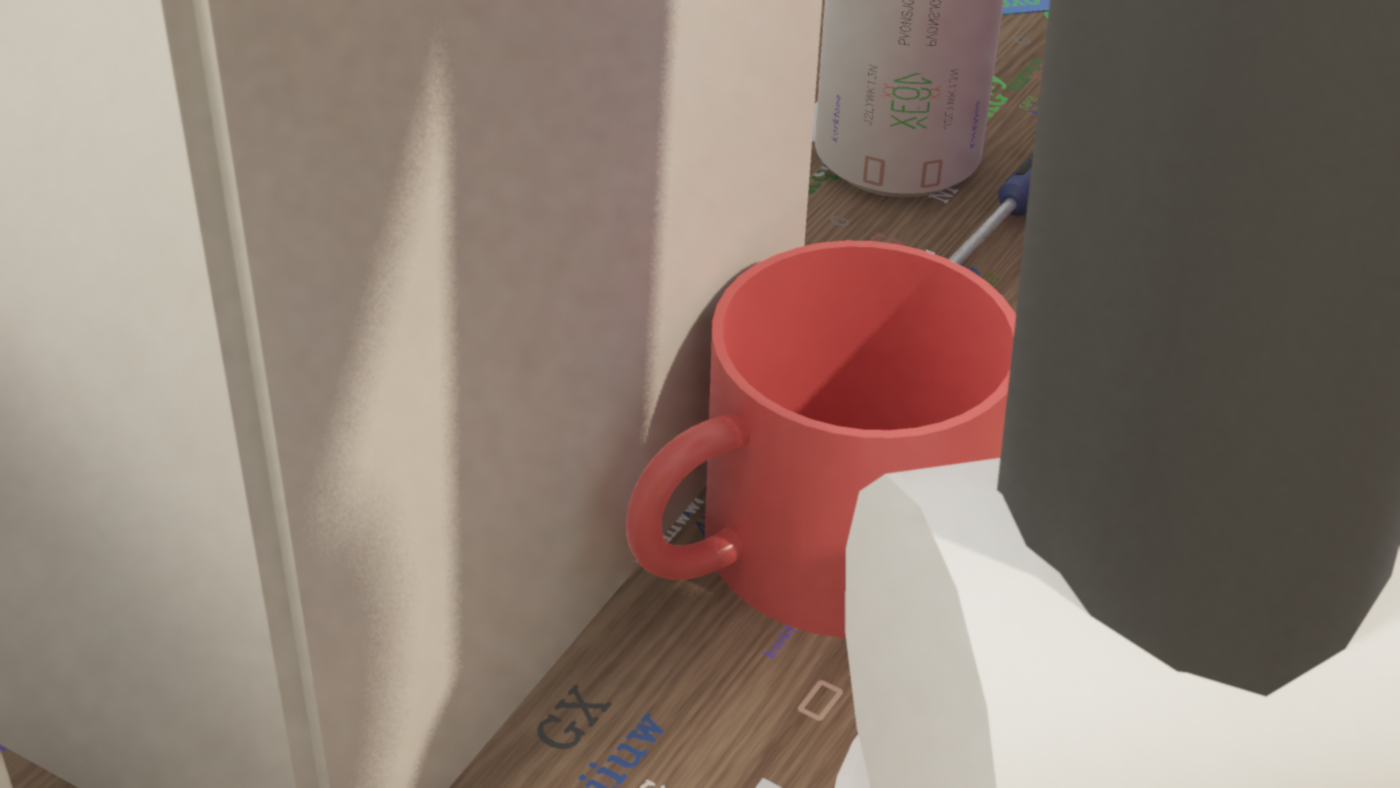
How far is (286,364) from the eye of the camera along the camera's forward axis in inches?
15.71

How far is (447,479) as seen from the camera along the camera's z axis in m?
0.477

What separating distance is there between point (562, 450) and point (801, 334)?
4.57 inches

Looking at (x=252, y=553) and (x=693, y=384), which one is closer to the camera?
(x=252, y=553)

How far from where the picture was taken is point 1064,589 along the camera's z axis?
0.399 meters

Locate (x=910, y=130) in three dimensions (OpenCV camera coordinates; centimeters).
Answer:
(7.7, -9.7, 72.9)

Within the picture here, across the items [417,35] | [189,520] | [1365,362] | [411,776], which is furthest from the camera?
[411,776]

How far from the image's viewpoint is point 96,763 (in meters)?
0.522

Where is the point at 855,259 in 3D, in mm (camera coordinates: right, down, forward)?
(47, -41, 601)

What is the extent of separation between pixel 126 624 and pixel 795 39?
0.247 meters

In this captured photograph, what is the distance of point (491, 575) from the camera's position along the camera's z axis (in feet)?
1.695

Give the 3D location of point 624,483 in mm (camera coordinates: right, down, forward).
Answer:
(-22, 26, 573)

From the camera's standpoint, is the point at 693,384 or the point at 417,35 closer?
the point at 417,35

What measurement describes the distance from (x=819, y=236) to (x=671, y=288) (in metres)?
0.191

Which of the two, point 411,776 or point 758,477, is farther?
point 758,477

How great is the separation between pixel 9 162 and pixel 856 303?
0.292m

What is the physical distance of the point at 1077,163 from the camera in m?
0.355

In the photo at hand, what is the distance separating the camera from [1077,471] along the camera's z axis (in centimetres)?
38.5

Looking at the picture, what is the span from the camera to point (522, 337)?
485 mm

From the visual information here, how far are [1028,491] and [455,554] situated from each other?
15.9 cm

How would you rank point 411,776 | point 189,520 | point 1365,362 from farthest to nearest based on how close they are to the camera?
point 411,776
point 189,520
point 1365,362

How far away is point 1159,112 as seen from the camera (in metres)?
0.334

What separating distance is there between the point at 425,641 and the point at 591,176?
123 mm
